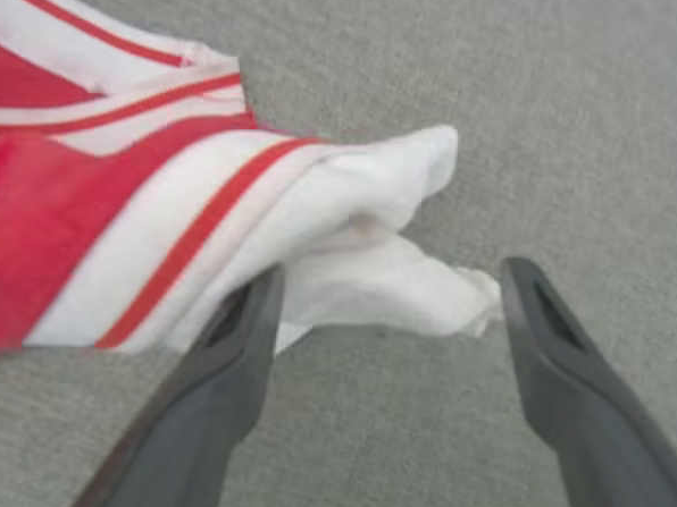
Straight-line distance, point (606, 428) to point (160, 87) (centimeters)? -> It comes to 14.1 centimeters.
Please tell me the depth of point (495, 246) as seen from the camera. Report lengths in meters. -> 0.183 meters from the camera.
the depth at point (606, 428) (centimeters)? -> Approximately 7.0 centimeters.
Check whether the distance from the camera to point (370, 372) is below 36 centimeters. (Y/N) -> Y.
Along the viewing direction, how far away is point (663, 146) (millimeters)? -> 211 millimeters.
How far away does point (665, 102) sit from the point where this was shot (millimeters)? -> The depth is 216 millimeters.
